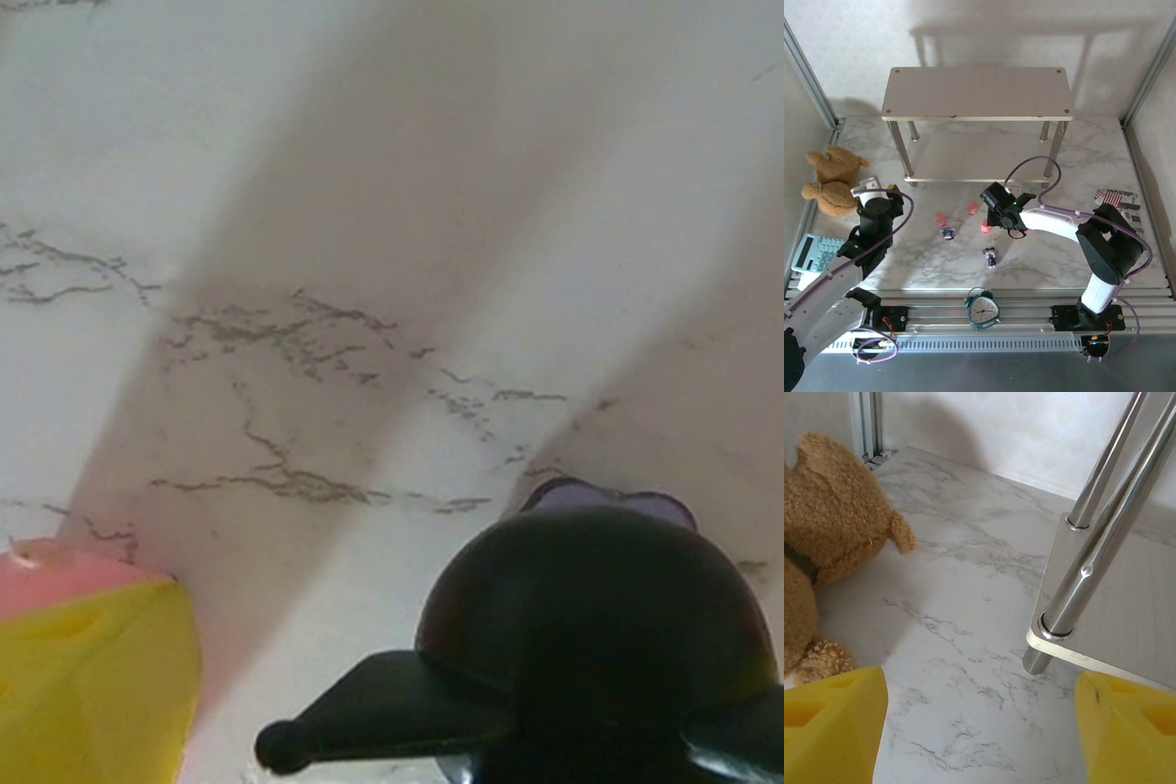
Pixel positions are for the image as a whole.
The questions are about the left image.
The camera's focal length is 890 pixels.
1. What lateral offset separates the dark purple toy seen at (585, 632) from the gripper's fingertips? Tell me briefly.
Roughly 5 mm to the right.
